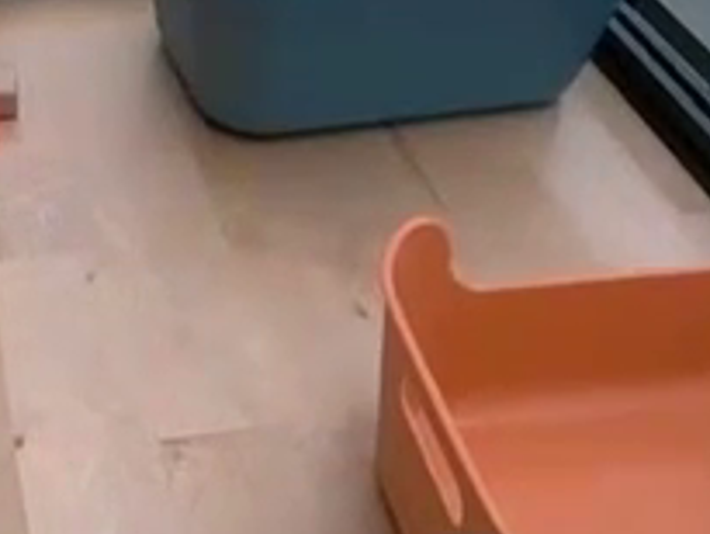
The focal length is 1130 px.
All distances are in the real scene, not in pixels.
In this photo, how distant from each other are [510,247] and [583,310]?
0.091 metres

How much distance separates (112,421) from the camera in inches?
14.19

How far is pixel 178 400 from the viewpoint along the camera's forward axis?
37.3 centimetres

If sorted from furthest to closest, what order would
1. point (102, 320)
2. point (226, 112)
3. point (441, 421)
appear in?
point (226, 112), point (102, 320), point (441, 421)

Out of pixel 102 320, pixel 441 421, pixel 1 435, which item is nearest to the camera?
pixel 441 421

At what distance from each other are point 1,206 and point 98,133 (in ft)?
0.216

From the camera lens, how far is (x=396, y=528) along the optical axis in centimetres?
34.9

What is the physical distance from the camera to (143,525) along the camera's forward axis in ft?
1.086

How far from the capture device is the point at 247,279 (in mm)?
425

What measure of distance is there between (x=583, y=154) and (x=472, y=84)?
57 mm

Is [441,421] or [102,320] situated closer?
[441,421]

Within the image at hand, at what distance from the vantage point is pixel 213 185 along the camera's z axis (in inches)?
18.40

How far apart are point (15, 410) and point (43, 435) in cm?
1.4

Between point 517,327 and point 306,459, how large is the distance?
0.078m

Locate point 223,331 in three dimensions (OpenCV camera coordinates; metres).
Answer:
(-0.048, 0.023, 0.402)

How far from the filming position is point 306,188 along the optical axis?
47.5 cm

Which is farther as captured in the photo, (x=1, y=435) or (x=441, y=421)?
(x=1, y=435)

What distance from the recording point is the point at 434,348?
365mm

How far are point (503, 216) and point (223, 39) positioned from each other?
134mm

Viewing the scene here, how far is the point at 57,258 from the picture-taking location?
41.6cm

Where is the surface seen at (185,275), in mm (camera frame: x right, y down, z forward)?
(-64, 3, 421)

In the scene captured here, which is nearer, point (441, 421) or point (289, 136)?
point (441, 421)

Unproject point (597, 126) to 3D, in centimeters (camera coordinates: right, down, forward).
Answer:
(10.2, -6.0, 54.4)
